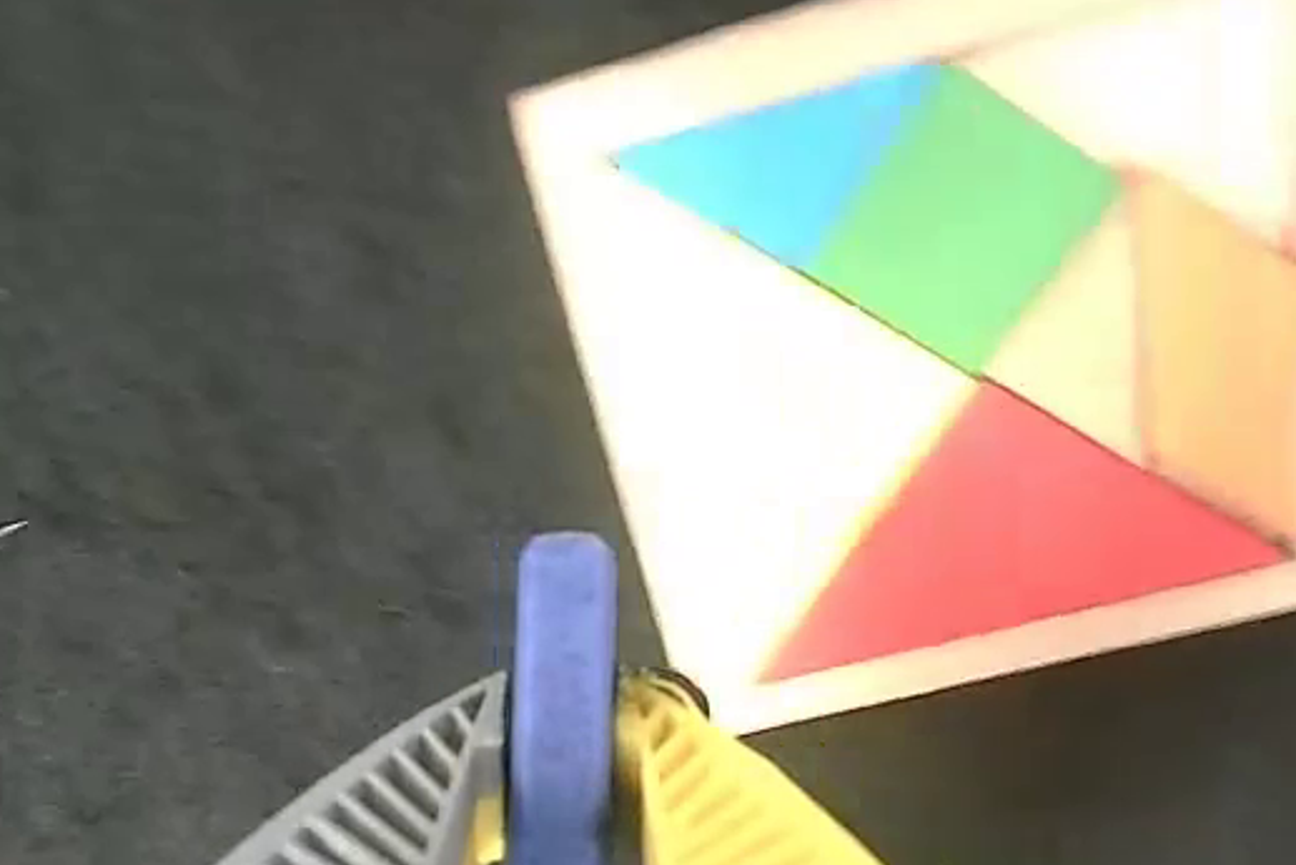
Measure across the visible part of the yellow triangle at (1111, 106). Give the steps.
Physical size: about 3.9 cm
Edge pixels: (1015, 104), (1291, 111)
Size in pixels = sqrt((1291 - 1015)^2 + (111 - 104)^2) = 276 px
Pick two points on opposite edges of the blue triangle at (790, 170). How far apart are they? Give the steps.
Physical size: about 2.2 cm
Edge pixels: (772, 106), (816, 255)
Size in pixels = sqrt((816 - 772)^2 + (255 - 106)^2) = 155 px
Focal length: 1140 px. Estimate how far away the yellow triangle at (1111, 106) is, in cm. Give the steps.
Depth = focal length * physical size / size in pixels = 1140 * 3.9 / 276 = 16.1 cm
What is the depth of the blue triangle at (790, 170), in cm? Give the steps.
Depth = focal length * physical size / size in pixels = 1140 * 2.2 / 155 = 16.2 cm
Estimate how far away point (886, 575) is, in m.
0.20
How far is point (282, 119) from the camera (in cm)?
16.5
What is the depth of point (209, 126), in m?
0.17
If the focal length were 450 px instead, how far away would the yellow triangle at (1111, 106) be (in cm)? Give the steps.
Depth = focal length * physical size / size in pixels = 450 * 3.9 / 276 = 6.4 cm
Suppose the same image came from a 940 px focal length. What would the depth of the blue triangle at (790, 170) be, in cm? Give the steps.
Depth = focal length * physical size / size in pixels = 940 * 2.2 / 155 = 13.3 cm
